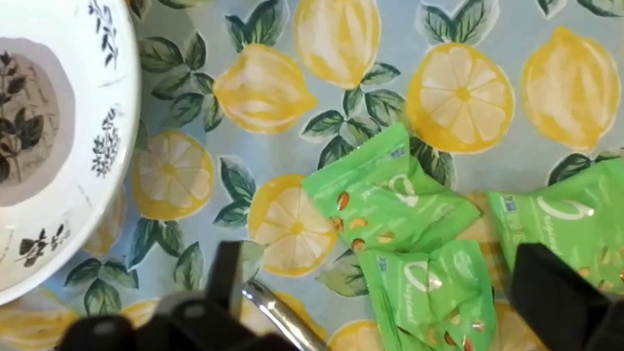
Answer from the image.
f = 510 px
Out of the surface at 610,323 and the surface at 475,254, closest to the camera is the surface at 610,323.
The range from the camera to the surface at 417,213 is 36.0cm.
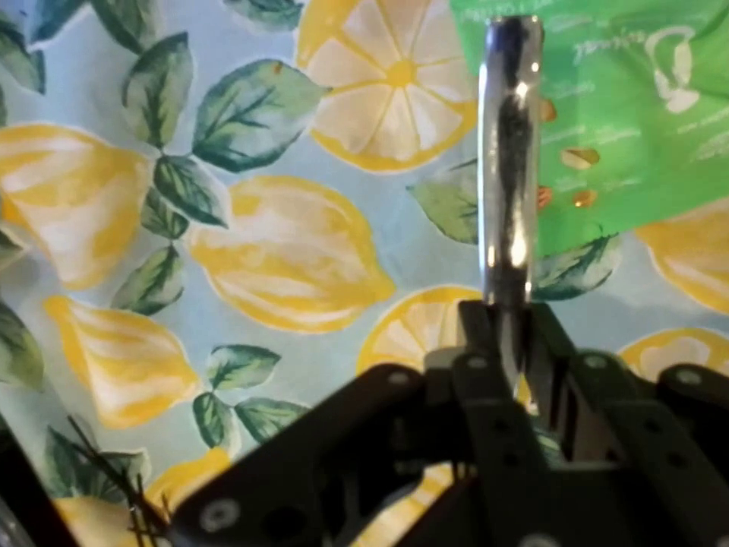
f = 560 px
Out of the shiny handle at 509,160 and the surface at 307,251, closest to the camera is the shiny handle at 509,160.
The range from the camera to the surface at 388,371 is 12.0cm.
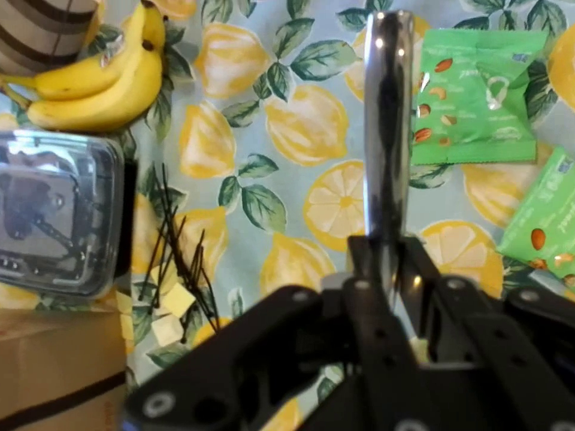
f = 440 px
Out of the surface at 79,328 and the shiny handle at 389,120, closest to the camera is the shiny handle at 389,120.
The range from the camera to the surface at 501,236 is 31.8cm.
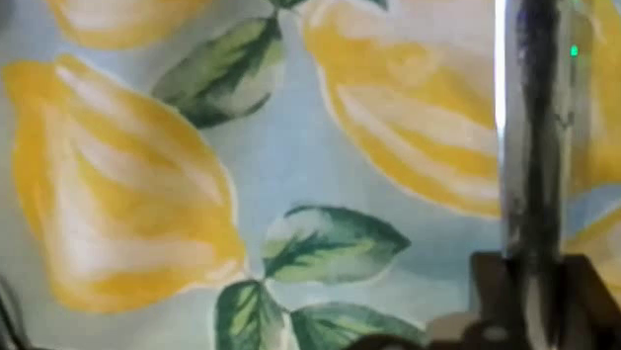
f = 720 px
Out of the spoon at 536,87 and the surface at 357,286, closest to the camera is the spoon at 536,87.
The range from the camera to the surface at 452,115 is 18.1cm.
